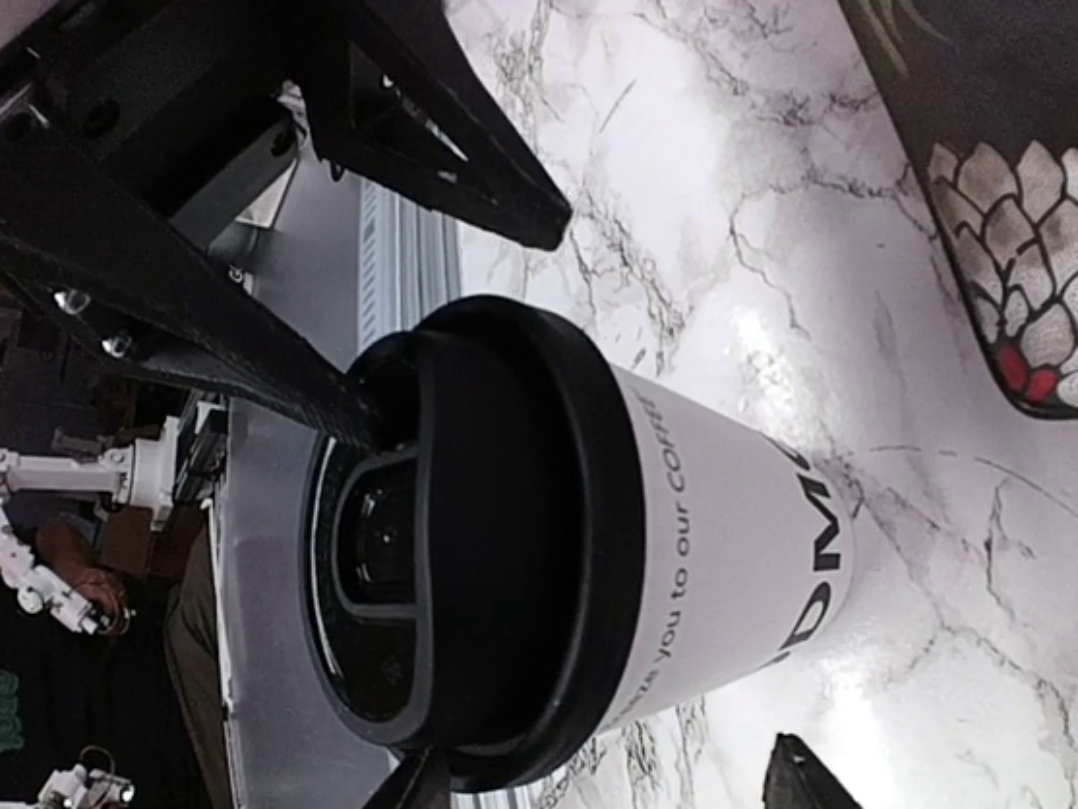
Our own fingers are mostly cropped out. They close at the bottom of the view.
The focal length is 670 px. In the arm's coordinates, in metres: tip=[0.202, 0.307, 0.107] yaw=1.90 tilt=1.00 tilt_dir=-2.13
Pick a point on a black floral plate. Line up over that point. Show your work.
Black floral plate: pixel (1061, 107)
Where the gripper would land: (858, 696)
Gap right in the picture ≈ 0.086 m
Gap up in the picture ≈ 0.140 m
Picture right, in the arm's axes = (cos(yaw), sin(yaw)) = (cos(1.90), sin(1.90)) = (-0.323, 0.946)
Picture up, in the arm's axes = (-sin(yaw), cos(yaw)) = (-0.946, -0.323)
Move = gap right × picture right + gap up × picture up = 0.086 × (-0.323, 0.946) + 0.140 × (-0.946, -0.323) = (-0.160, 0.036) m
Goal = tip + move = (0.202, 0.307) + (-0.160, 0.036) = (0.042, 0.343) m
Length of the move = √((-0.160)² + 0.036²) = 0.164 m
Lined up to begin with (within 0.02 m)? 0.164 ≥ 0.02, so no
